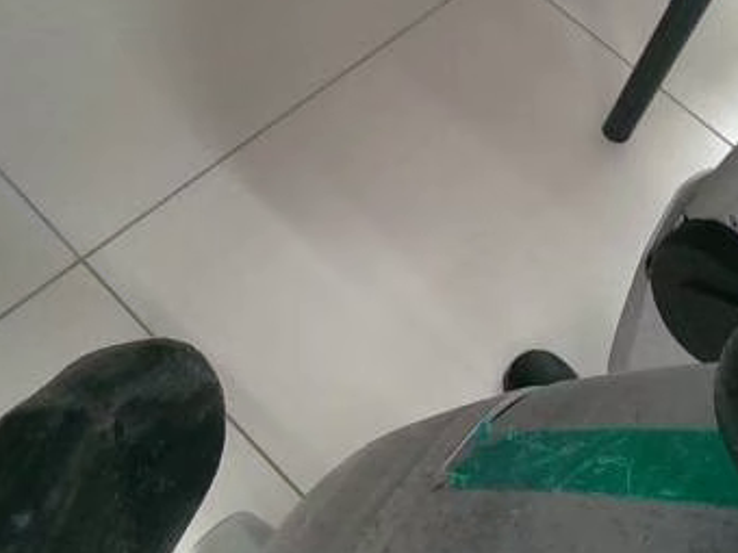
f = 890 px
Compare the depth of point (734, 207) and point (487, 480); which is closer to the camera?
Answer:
Point (487, 480).
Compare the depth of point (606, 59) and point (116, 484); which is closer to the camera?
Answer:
Point (116, 484).
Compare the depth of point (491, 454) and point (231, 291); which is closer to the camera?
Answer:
Point (491, 454).
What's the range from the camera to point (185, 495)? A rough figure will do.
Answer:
9 cm.
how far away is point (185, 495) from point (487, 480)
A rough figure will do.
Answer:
9 cm.
